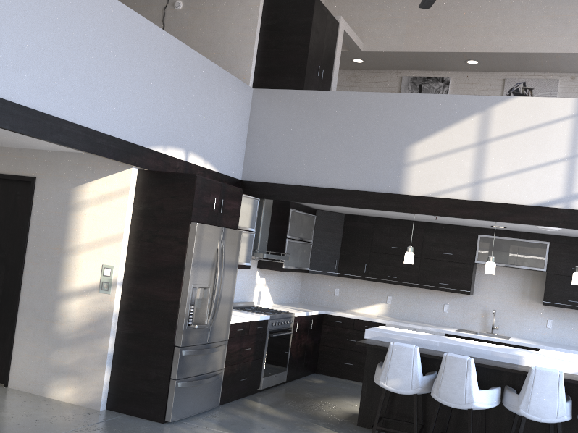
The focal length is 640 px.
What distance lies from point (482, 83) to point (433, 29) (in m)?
1.15

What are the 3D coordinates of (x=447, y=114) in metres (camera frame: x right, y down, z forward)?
(1.67, -1.08, 6.78)

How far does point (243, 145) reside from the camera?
766 cm

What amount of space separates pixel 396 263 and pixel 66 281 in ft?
14.9

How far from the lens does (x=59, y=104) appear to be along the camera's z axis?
16.3 feet

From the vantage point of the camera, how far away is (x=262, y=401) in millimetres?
6798

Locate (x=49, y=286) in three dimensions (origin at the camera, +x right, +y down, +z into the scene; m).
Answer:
(-2.23, 0.66, 6.08)

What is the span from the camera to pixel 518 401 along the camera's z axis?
5.20 meters

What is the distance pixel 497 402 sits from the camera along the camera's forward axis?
5.37 metres

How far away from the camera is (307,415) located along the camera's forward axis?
6.43 meters

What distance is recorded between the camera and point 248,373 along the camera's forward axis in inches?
270

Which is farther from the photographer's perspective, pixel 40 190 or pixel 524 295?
pixel 524 295

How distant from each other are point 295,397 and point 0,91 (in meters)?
4.44

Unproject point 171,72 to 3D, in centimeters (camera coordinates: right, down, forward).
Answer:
(-111, -136, 623)

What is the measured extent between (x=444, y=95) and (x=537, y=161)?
1204 mm

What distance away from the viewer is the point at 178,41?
248 inches

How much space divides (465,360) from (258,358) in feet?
8.58

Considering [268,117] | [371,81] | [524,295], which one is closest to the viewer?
[268,117]

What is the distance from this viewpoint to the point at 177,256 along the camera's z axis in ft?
18.6

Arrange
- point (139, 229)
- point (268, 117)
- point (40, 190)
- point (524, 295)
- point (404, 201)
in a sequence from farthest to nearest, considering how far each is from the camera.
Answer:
point (524, 295)
point (268, 117)
point (404, 201)
point (40, 190)
point (139, 229)

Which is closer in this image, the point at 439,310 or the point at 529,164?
the point at 529,164

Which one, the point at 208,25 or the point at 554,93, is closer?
the point at 208,25

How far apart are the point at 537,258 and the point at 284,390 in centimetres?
365
